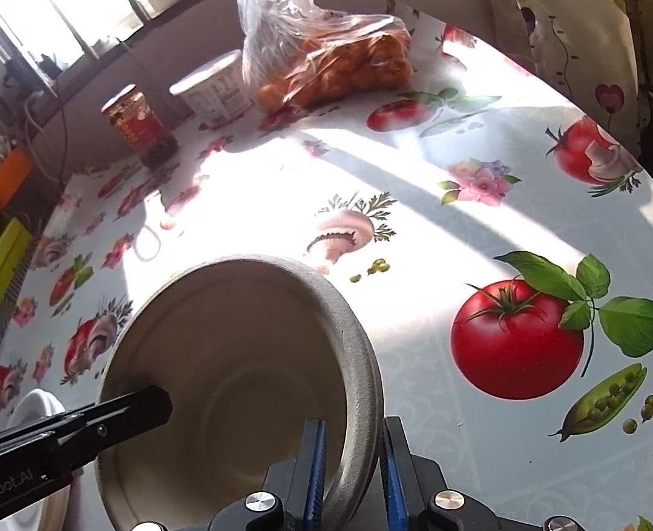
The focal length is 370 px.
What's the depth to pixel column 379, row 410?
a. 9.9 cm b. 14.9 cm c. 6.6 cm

a

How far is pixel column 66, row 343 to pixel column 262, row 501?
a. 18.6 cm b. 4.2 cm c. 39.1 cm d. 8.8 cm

c

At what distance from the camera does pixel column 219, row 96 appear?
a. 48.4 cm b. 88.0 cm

a

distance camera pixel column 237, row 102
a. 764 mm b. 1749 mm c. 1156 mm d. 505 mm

d

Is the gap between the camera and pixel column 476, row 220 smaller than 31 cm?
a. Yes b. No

a

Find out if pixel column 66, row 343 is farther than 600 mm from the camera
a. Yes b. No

b

